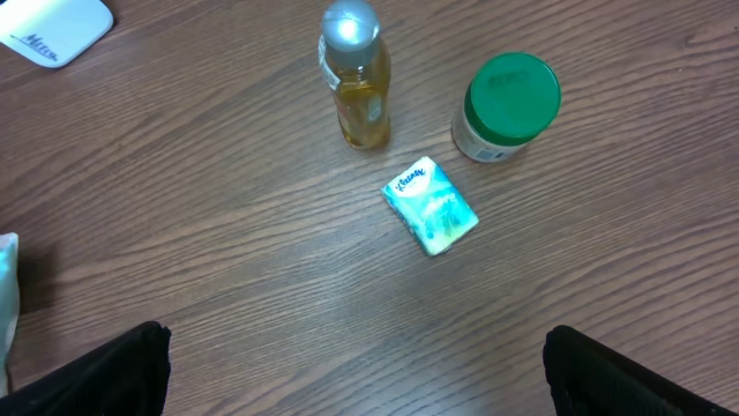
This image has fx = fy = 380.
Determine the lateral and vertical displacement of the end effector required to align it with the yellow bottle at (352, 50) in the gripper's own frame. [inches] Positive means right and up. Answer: [-0.3, 2.5]
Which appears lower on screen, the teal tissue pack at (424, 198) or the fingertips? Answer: The fingertips.
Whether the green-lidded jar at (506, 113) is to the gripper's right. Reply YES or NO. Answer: YES.
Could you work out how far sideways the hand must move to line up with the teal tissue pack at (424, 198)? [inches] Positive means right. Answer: 1.9
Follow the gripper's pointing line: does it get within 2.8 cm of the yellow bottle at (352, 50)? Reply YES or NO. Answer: NO.
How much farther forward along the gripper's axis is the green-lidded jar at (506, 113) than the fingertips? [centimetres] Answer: 20.2
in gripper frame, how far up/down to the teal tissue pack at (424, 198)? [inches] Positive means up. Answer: -2.2
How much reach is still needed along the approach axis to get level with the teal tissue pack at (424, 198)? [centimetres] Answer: 22.4
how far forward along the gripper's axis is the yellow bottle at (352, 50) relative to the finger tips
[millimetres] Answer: 148
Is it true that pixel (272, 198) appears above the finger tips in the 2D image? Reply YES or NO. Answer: YES.
